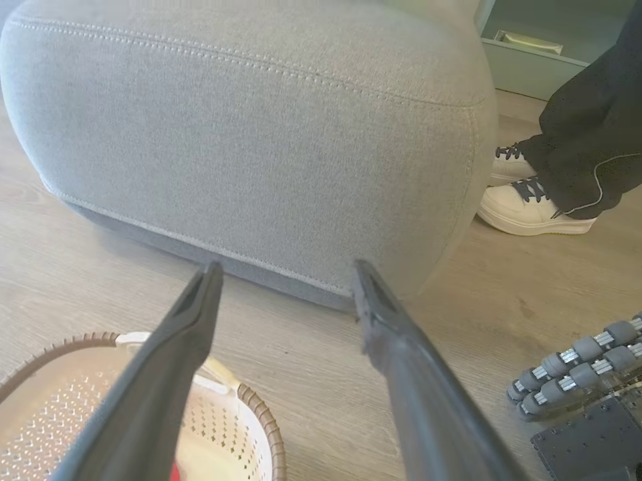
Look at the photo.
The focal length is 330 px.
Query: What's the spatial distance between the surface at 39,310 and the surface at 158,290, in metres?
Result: 0.158 metres.
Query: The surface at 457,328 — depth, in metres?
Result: 0.541 metres.
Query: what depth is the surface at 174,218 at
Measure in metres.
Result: 0.389 metres.
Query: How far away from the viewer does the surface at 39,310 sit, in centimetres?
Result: 42.3 centimetres.
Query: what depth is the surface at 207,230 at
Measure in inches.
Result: 15.1 inches.
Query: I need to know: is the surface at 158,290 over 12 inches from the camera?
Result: Yes.
